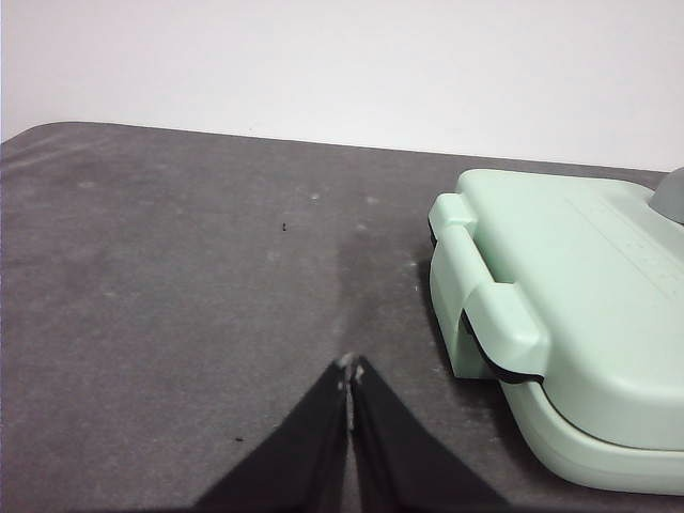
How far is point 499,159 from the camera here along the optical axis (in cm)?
73.2

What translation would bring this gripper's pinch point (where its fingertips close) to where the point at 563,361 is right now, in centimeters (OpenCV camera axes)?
(9.4, 1.7, 9.5)

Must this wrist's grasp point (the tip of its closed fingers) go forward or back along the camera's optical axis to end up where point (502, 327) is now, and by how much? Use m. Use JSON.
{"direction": "forward", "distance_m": 0.113}

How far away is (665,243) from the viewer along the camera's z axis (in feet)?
1.014

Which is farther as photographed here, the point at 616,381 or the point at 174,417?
the point at 174,417

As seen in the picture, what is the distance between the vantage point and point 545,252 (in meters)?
0.283

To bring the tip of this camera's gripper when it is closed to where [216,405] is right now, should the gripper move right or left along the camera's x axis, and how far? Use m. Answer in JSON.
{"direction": "left", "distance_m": 0.076}

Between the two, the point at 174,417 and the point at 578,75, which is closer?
the point at 174,417

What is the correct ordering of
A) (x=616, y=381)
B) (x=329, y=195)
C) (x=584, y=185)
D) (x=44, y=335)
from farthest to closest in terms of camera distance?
(x=329, y=195), (x=584, y=185), (x=44, y=335), (x=616, y=381)

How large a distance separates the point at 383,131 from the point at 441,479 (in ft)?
2.226

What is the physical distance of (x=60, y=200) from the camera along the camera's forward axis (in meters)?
0.473

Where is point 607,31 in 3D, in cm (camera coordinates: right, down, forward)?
(34.6, -30.4, 65.6)

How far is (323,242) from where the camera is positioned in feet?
1.491

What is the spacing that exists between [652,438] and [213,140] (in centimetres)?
62.6

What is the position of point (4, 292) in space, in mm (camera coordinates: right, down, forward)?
(-241, 25, 340)

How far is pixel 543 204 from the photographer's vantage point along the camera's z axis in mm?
347

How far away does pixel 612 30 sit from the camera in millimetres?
655

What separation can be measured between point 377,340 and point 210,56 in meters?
0.499

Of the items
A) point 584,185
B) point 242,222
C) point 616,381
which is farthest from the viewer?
point 242,222

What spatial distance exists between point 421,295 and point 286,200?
20.9 cm

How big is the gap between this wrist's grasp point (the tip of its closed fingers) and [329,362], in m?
0.193

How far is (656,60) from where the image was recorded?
675mm

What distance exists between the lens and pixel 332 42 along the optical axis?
652mm

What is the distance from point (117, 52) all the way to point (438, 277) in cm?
55.7

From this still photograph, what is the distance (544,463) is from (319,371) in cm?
13.5

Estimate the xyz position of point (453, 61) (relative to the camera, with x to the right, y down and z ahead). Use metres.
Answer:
(0.142, -0.269, 0.670)
